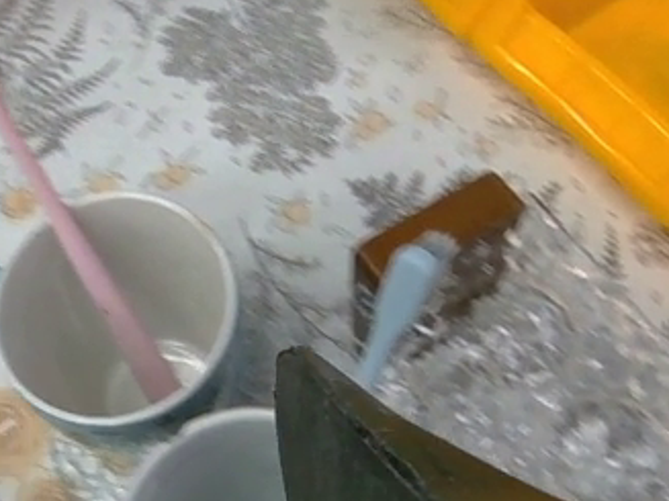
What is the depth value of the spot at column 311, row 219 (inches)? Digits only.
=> 16.3
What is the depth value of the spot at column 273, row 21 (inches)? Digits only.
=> 18.4
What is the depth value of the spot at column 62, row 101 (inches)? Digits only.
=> 17.7
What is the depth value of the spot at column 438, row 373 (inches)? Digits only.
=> 14.9
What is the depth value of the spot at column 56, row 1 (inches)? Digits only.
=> 18.9
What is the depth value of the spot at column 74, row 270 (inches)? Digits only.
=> 12.0
